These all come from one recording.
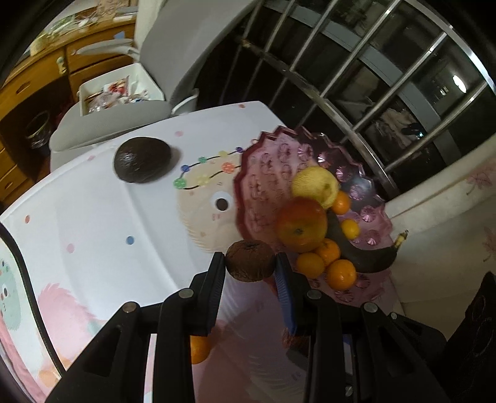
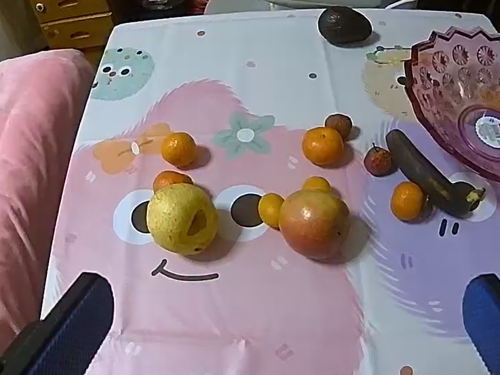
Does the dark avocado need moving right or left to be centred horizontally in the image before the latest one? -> right
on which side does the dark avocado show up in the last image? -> right
